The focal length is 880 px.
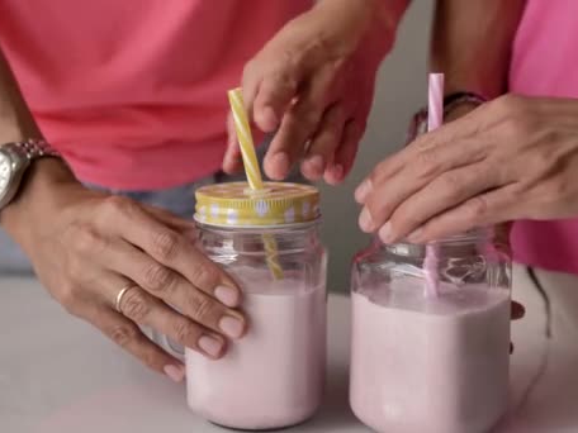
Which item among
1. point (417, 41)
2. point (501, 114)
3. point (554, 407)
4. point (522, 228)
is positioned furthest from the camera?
point (417, 41)

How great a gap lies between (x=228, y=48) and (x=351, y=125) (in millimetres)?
282

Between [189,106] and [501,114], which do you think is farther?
[189,106]

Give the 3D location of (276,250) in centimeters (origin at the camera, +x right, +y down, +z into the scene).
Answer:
(-1, 3, 70)

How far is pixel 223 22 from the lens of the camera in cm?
105

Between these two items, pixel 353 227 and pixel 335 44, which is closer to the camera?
pixel 335 44

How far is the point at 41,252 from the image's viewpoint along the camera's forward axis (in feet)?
2.65

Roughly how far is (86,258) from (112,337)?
0.08 m

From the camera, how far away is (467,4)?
39.0 inches

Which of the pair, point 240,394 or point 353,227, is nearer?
point 240,394

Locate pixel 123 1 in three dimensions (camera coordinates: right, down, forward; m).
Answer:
(-0.19, -0.25, 1.01)

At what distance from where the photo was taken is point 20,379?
2.67 ft

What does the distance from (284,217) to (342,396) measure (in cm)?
19

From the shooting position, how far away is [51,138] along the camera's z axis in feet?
3.56

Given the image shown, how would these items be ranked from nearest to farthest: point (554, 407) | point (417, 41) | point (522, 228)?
1. point (554, 407)
2. point (522, 228)
3. point (417, 41)

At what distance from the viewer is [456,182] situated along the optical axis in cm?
61

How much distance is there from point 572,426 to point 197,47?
23.7 inches

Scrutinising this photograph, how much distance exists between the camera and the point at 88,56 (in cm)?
103

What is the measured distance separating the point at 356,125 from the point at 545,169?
29 cm

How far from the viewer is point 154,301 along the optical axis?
0.72 meters

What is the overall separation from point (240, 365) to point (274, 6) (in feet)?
1.78

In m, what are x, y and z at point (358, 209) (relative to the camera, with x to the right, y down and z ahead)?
(0.13, -0.01, 1.65)

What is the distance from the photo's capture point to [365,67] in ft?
2.90
